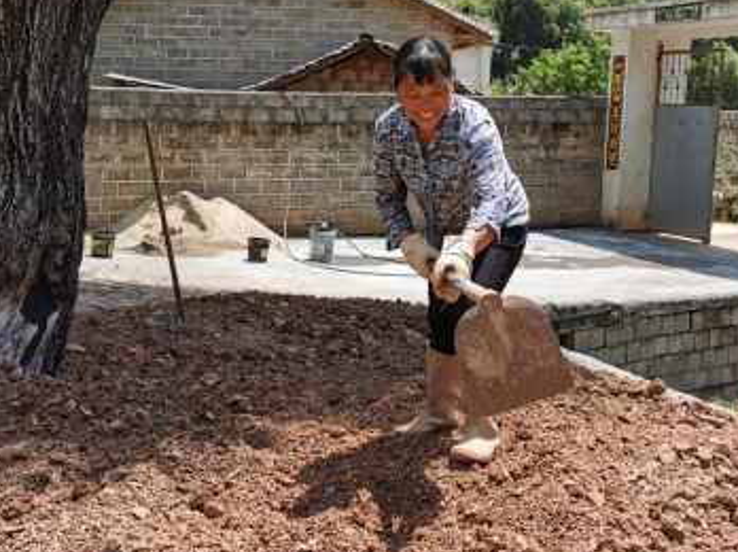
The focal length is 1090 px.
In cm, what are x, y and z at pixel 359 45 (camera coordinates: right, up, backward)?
(-15, 373, -1751)

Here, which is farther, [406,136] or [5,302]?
[5,302]

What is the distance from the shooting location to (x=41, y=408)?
426cm

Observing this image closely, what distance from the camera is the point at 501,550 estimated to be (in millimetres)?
3356

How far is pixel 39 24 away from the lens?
190 inches

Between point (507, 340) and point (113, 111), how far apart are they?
386 inches

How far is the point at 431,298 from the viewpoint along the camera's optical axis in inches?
165

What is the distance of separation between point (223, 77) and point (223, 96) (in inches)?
238

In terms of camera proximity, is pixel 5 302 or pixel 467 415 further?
pixel 5 302

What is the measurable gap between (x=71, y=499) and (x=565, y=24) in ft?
179

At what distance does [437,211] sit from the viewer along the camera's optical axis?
416 centimetres

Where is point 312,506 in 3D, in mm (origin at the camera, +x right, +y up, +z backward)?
(-184, -751, -3575)

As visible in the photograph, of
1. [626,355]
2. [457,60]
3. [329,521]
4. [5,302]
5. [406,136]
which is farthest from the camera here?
[457,60]

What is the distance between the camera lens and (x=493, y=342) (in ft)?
12.4

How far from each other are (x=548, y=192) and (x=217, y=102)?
4.73m

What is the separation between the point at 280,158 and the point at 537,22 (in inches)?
1731

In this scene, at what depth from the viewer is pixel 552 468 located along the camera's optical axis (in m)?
3.86

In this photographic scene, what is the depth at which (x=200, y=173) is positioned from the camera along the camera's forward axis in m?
13.2

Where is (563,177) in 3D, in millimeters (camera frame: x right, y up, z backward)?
(2653, 1351, -14895)

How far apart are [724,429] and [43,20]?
3.43 meters

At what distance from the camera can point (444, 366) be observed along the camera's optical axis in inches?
166

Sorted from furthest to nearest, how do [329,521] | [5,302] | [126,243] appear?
[126,243] > [5,302] > [329,521]
